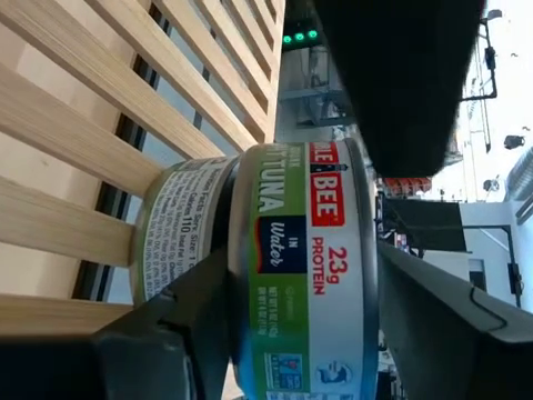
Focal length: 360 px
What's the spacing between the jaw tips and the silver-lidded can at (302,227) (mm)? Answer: 24
